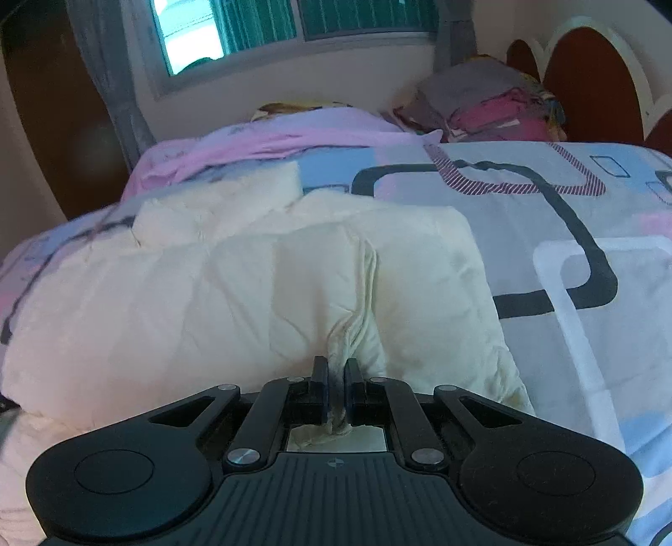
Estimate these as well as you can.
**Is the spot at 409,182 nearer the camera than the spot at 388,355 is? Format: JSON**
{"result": false}

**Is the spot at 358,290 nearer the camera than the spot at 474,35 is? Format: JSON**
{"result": true}

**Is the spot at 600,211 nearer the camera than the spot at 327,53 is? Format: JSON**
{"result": true}

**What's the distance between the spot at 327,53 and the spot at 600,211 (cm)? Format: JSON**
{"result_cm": 156.4}

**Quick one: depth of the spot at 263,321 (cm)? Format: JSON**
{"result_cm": 15.4}

